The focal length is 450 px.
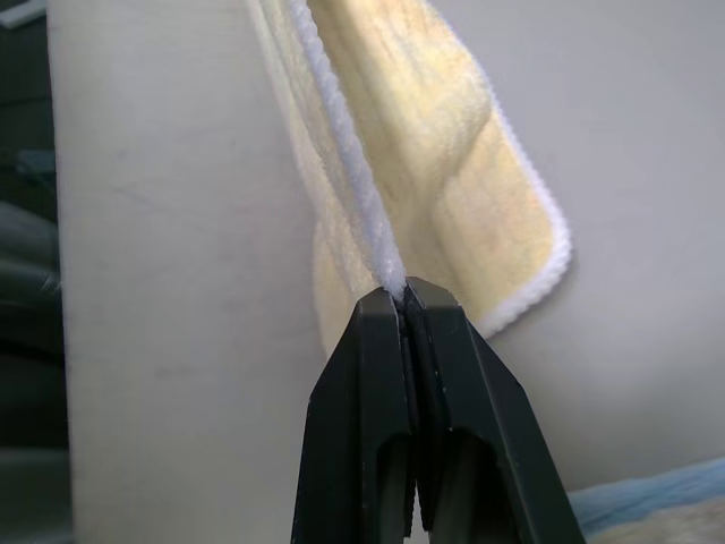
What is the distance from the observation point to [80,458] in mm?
157

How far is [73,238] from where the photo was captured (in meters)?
0.20

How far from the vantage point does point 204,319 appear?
18.4 cm

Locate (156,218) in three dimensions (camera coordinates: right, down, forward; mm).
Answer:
(-95, -24, 209)

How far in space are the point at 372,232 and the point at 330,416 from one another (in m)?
0.04

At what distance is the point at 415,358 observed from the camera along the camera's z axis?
72mm

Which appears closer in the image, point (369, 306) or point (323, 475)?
point (323, 475)

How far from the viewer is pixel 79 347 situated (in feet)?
0.58

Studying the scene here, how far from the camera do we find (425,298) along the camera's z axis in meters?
0.08

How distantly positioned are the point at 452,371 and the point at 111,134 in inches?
9.37

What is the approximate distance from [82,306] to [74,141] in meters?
0.10

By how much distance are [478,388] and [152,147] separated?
0.732 feet

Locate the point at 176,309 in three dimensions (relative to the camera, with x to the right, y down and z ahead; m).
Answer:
(-0.076, 0.017, 0.186)

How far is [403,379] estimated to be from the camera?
6.4 centimetres

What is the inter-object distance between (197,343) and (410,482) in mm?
136

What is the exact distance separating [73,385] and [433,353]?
0.16 m

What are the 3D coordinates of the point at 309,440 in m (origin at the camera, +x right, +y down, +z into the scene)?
(-0.007, 0.023, 0.060)

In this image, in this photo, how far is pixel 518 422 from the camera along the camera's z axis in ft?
0.20

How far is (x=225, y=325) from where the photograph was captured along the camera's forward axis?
183 mm
